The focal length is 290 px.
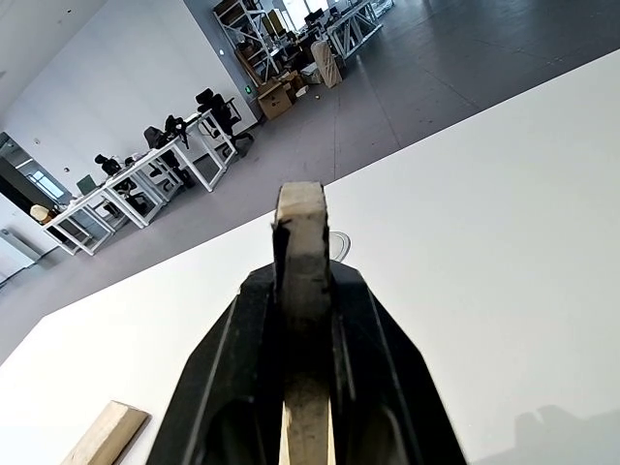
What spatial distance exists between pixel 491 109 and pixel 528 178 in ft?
0.443

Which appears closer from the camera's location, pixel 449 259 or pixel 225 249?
pixel 449 259

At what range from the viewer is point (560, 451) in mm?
112

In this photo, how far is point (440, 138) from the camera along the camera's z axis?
33.1cm

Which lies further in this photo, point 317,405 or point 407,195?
point 407,195

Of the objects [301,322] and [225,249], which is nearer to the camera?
[301,322]

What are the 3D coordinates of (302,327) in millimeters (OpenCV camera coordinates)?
(-1, 19, 70)

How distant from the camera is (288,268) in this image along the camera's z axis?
0.223 ft

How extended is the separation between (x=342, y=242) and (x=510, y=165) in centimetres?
15.5

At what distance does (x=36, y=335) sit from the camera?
55.7 cm

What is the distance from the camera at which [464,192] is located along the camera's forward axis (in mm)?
252

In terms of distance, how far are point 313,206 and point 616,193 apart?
0.739ft

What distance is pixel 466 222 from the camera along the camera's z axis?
0.227 meters

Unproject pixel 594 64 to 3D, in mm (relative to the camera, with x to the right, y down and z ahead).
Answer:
(287, -186, 286)

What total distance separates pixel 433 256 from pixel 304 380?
175 mm

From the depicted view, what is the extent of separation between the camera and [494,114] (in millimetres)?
310

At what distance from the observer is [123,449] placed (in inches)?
8.74
